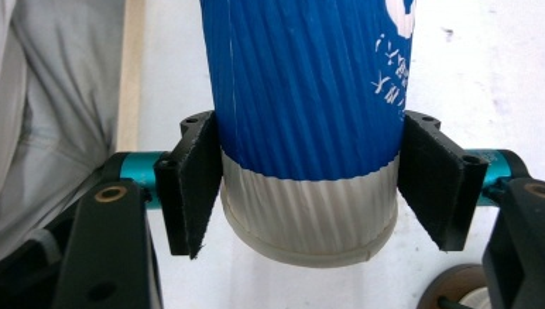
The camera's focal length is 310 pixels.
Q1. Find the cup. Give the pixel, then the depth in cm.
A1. (308, 86), 7 cm

